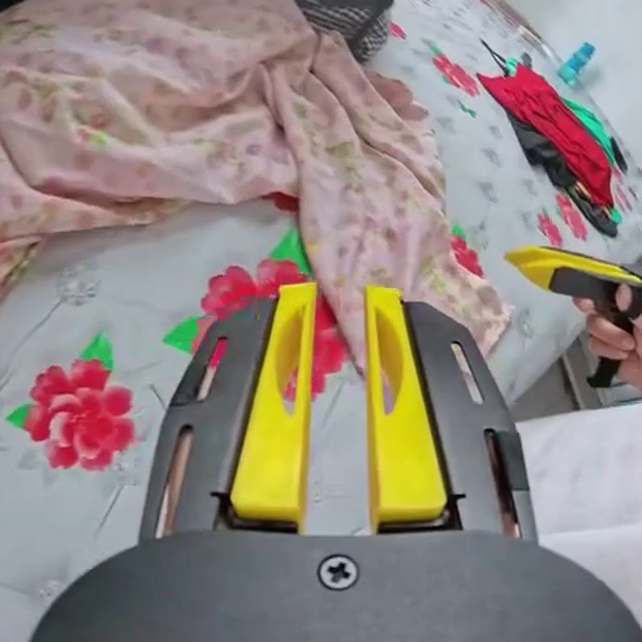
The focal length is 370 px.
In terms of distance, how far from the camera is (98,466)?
0.24m

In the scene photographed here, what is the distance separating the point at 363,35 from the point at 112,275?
1.753 ft

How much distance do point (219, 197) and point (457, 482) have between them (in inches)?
13.49

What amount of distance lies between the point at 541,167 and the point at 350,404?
2.626 ft

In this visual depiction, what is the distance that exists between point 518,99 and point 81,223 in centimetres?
105.6

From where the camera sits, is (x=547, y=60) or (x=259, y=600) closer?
(x=259, y=600)

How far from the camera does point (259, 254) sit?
35.4 cm

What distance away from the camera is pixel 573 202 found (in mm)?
791

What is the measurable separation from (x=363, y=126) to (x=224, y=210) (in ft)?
0.79

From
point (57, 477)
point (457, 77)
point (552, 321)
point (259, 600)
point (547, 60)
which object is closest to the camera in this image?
point (259, 600)

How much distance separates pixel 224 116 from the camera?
1.195 feet

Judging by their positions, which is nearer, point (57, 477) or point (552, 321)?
point (57, 477)

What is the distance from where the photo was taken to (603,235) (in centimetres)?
83.4

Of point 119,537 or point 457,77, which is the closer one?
point 119,537

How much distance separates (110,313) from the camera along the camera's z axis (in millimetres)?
277

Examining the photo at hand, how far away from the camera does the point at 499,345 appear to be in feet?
1.53

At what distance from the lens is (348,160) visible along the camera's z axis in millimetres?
418

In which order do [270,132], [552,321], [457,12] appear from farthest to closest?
[457,12] > [552,321] > [270,132]

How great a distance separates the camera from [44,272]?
10.17 inches

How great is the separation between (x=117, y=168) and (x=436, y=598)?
350 mm

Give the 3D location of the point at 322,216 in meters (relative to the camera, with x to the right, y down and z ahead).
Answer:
(0.001, -0.112, 0.385)

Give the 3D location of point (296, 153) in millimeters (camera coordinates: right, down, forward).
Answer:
(-30, -190, 389)

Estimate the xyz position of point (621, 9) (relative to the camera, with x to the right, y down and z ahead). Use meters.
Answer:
(1.481, -1.517, 0.985)
